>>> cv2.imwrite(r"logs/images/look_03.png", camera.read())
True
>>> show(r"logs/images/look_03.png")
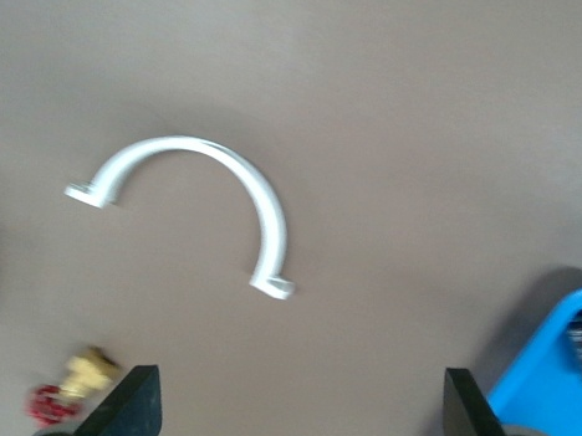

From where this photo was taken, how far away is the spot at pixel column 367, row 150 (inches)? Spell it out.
fifteen inches
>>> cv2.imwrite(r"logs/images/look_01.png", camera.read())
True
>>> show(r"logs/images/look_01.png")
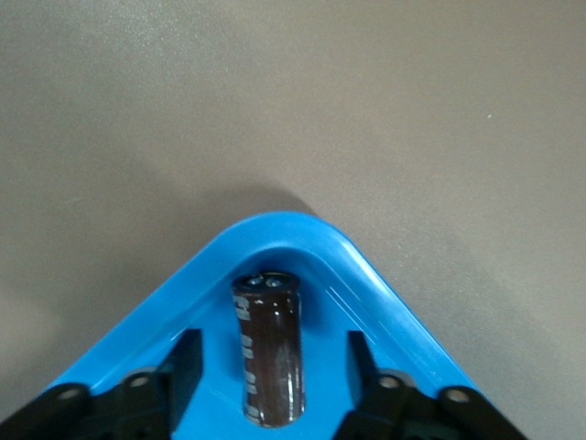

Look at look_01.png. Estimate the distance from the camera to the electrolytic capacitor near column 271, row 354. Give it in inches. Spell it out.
six inches
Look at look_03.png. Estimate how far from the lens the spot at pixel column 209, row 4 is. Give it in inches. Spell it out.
fifteen inches
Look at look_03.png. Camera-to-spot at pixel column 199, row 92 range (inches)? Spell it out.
sixteen inches
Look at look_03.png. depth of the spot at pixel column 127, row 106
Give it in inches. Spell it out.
sixteen inches
